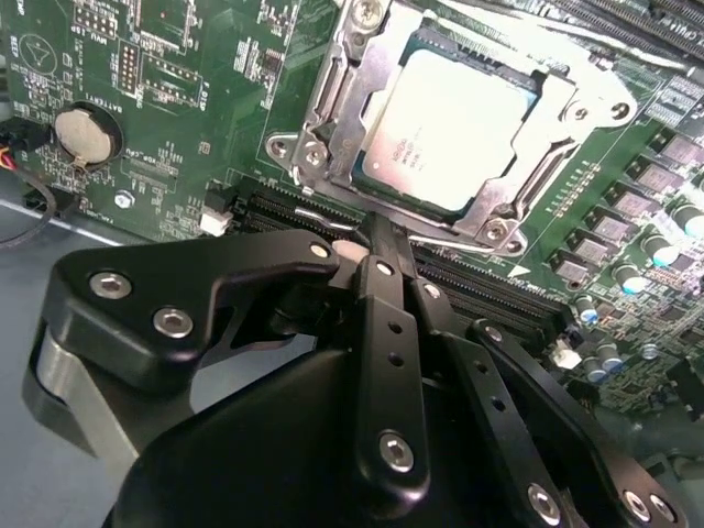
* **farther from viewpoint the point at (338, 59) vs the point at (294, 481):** The point at (338, 59).
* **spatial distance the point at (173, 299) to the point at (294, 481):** 4 cm.
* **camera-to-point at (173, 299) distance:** 7 cm.
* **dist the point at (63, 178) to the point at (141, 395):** 15 cm.
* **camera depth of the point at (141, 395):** 7 cm.
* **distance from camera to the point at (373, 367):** 8 cm.
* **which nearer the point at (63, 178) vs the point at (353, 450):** The point at (353, 450).
